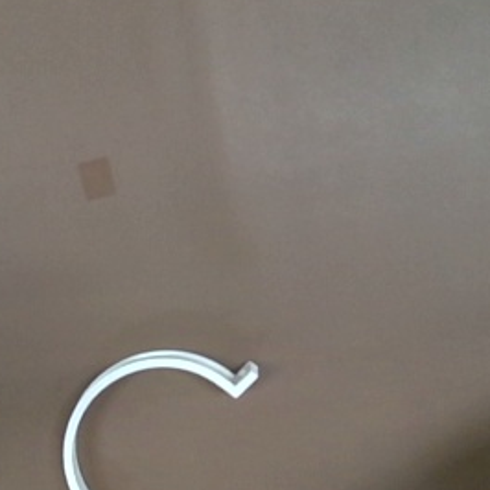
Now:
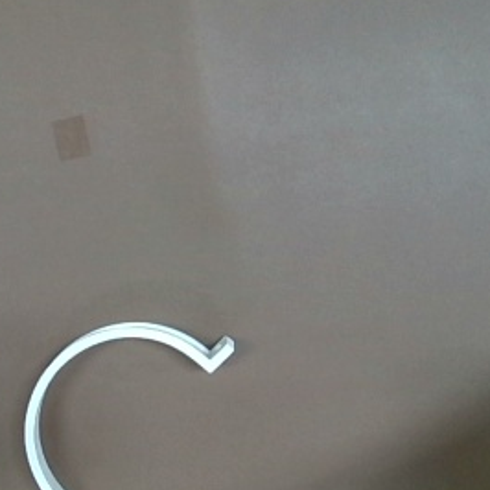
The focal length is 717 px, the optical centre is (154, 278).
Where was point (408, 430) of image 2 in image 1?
[425, 444]
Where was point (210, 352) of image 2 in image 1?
[236, 378]
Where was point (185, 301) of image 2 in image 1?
[210, 330]
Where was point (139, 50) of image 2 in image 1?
[159, 93]
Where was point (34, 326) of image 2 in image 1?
[68, 358]
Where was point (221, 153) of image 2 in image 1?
[241, 189]
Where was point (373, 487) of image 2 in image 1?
out of view
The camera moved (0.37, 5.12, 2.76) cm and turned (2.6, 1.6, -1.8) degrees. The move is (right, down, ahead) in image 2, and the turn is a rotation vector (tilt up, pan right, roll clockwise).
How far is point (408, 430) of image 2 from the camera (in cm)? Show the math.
In image 1: (425, 444)
Lens distortion: small
Without the rotation = (425, 444) rotated by (-2.6, -1.6, 1.8) degrees = (400, 485)
Shift in y = 485 - 430 = 55 px
Pixels from centre = 485 - 278 = 207 px
Depth = (focal length * move down - pixels from centre * move ahead) / shift = (717 * 5.12 - 207 * 2.76) / 55 = (3671.04 - 571.32) / 55 = 3099.72 / 55 = 56.4 cm
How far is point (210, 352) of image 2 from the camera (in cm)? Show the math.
In image 1: (236, 378)
Lens distortion: small
Without the rotation = (236, 378) rotated by (-2.6, -1.6, 1.8) degrees = (213, 413)
Shift in y = 413 - 352 = 61 px
Pixels from centre = 413 - 278 = 135 px
Depth = (focal length * move down - pixels from centre * move ahead) / shift = (717 * 5.12 - 135 * 2.76) / 61 = (3671.04 - 372.6) / 61 = 3298.44 / 61 = 54.1 cm
